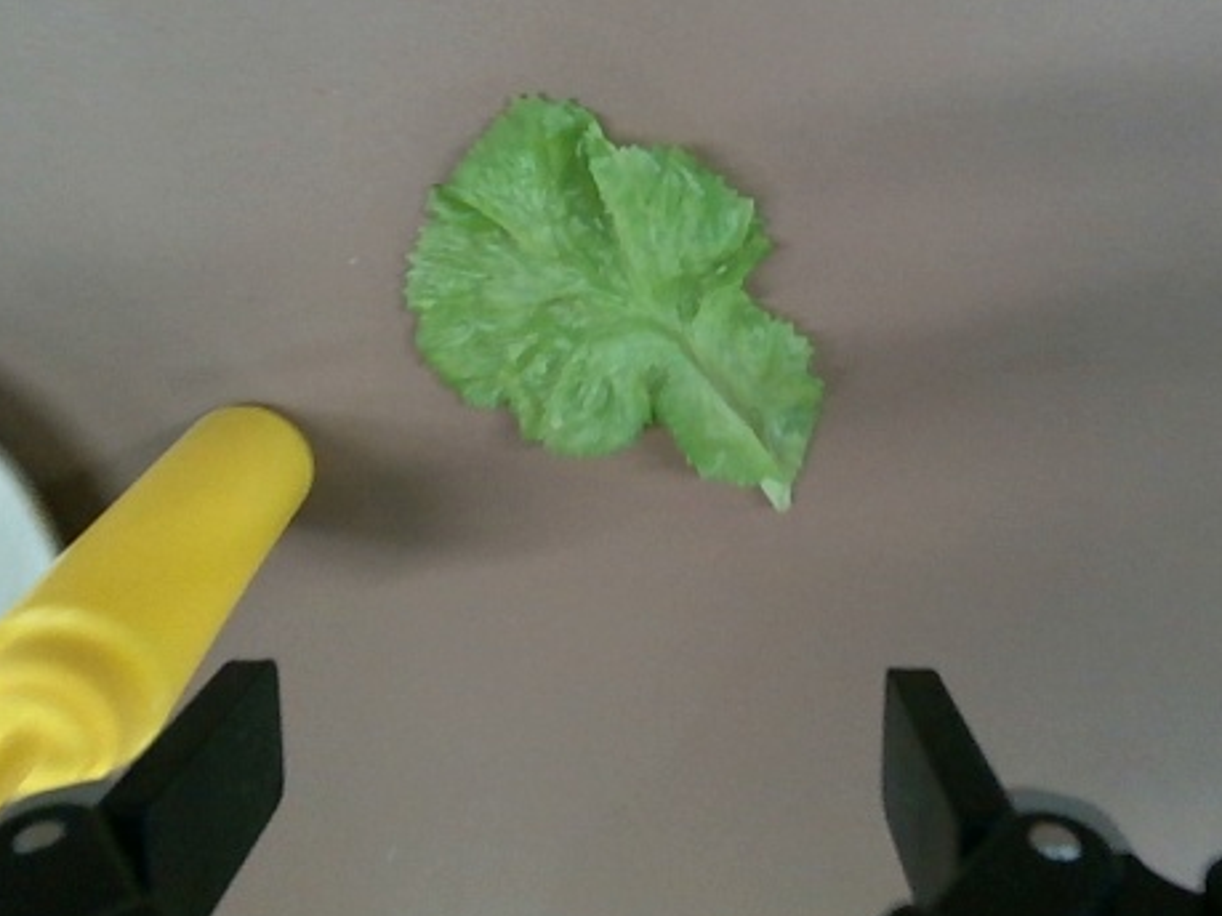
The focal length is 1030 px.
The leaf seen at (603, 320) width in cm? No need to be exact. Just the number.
14
